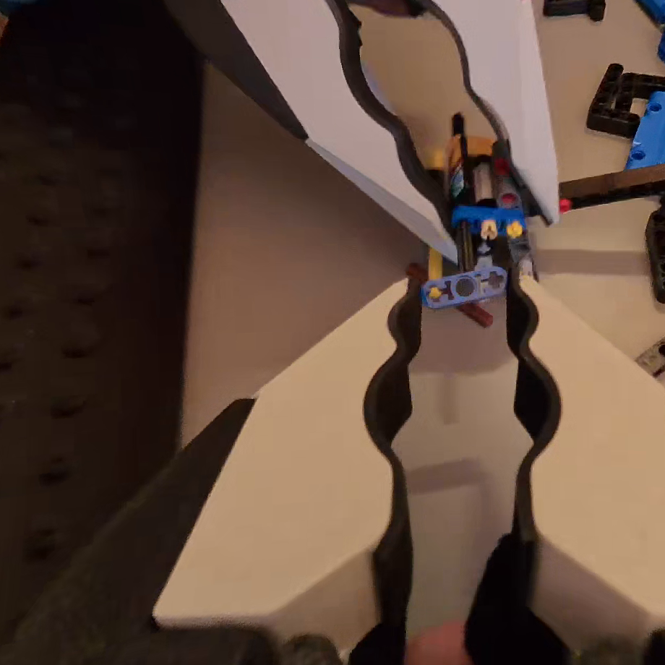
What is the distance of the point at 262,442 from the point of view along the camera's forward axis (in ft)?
0.29

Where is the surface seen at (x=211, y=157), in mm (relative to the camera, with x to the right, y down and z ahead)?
(-51, -80, 290)

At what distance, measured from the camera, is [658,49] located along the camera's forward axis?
0.26 meters

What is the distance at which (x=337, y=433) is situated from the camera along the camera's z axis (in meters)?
0.09

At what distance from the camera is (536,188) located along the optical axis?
6.62 inches

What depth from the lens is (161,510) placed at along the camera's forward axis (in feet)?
0.27

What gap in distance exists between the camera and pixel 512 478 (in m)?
0.18

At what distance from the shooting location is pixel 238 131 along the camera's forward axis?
11.65 inches

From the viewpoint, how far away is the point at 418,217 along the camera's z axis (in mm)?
180

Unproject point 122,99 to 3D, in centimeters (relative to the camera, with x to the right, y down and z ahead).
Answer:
(-8.8, -10.4, 29.2)

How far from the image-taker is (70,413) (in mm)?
207

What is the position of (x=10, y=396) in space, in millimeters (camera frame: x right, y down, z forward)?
(-98, 21, 215)

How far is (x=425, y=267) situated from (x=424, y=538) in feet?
0.34

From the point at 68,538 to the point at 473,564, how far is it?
115mm
